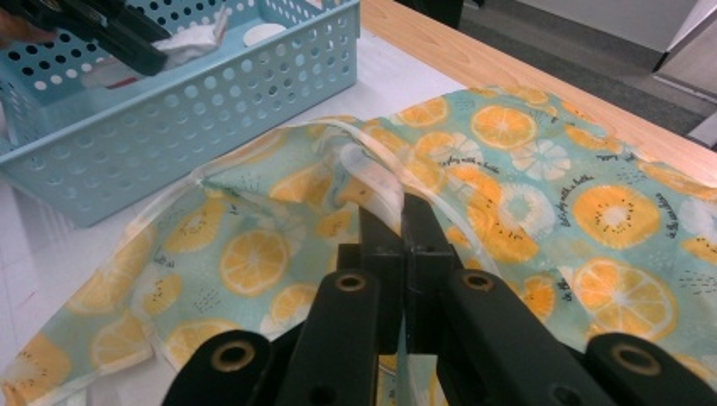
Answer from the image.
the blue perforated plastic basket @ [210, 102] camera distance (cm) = 27.0
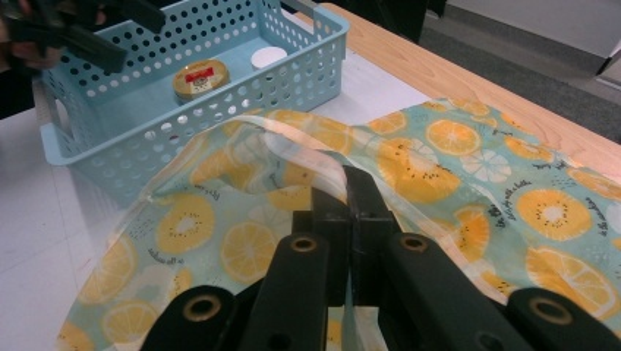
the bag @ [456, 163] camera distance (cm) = 29.5
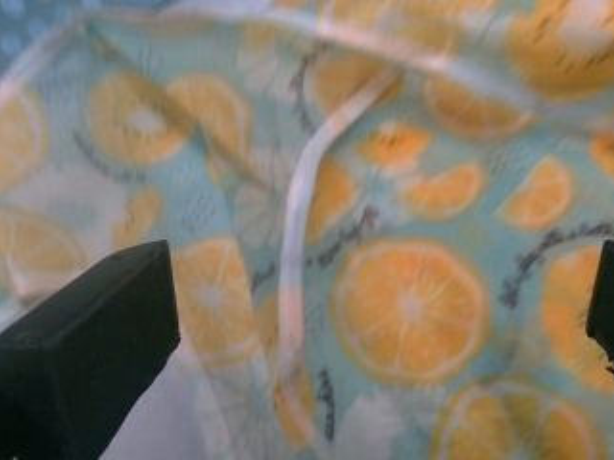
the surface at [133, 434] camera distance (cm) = 15.0
